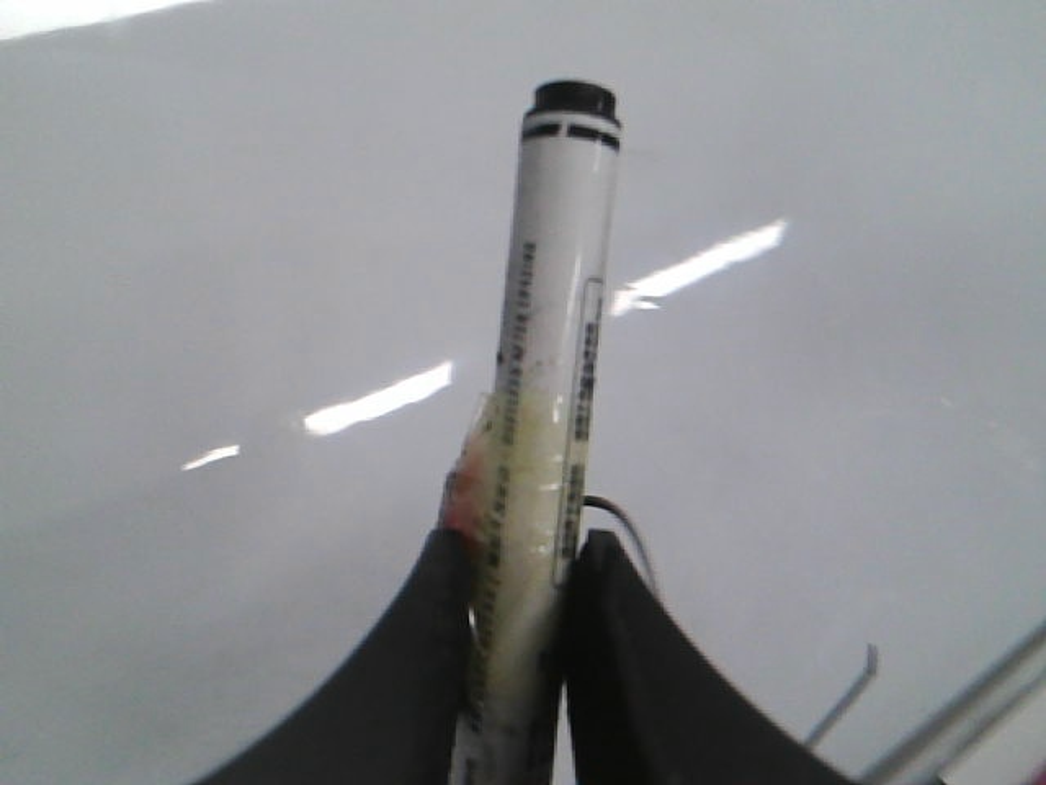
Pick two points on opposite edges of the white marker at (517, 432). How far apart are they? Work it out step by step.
Actual size ≈ 1.5 cm
Edge pixels: (475, 428), (587, 441)
Apparent size = √((587 − 475)² + (441 − 428)²) = 113 px
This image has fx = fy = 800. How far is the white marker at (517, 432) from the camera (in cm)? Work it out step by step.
Depth = focal length × actual size / apparent size = 800 × 1.5 / 113 = 10.6 cm
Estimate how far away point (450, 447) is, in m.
0.245
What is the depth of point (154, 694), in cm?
20.6
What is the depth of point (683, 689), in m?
0.076
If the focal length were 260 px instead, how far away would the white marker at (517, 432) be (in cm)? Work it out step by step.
Depth = focal length × actual size / apparent size = 260 × 1.5 / 113 = 3.5 cm
